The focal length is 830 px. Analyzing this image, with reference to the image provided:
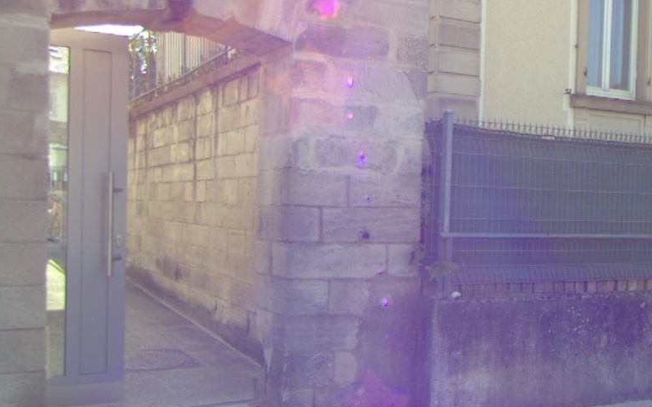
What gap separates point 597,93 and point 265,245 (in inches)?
255

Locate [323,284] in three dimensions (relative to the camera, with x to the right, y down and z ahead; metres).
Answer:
(-0.01, 0.46, 4.87)

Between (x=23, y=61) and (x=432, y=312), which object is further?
(x=432, y=312)

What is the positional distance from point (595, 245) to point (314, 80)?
8.08 ft

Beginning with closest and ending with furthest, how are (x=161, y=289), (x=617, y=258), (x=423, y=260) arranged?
(x=423, y=260)
(x=617, y=258)
(x=161, y=289)

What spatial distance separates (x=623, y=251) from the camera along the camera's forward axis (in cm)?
598

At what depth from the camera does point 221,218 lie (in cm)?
727

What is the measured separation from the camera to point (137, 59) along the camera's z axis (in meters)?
11.6

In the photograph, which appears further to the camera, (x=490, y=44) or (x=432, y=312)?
(x=490, y=44)

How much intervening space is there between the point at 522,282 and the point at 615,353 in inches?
34.6

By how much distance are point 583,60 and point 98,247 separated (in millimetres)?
7856

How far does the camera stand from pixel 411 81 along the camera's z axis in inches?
201

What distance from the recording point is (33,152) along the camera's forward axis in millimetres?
4162

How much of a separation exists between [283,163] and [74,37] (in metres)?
1.44

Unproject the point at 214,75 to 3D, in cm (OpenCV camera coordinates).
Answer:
(-97, -108, 742)

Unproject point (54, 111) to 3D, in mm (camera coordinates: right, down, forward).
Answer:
(-1561, -505, 4885)

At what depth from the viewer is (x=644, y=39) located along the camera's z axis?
34.5 ft

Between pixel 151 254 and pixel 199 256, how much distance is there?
2018mm

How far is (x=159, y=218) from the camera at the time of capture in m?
9.42

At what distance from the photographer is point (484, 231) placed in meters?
5.28

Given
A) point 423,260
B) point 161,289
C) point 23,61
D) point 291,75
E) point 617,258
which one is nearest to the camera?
point 23,61

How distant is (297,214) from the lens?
4.83 m

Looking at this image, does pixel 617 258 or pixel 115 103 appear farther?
pixel 617 258
